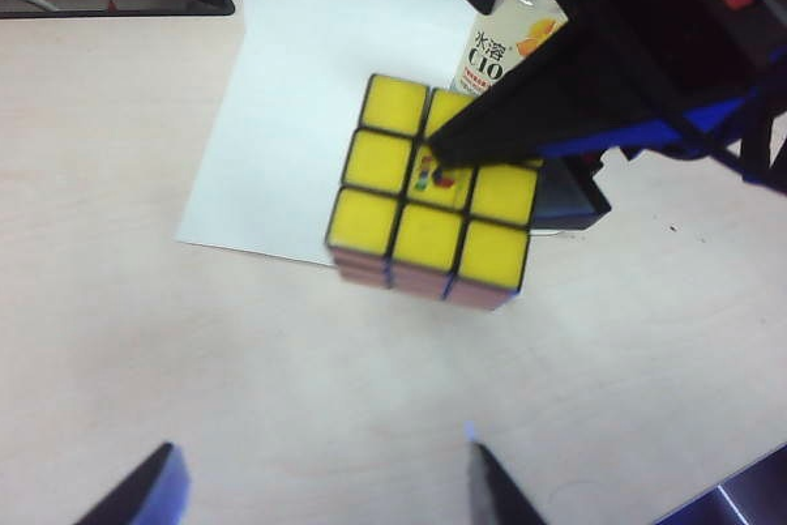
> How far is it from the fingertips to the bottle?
The gap is 37 cm.
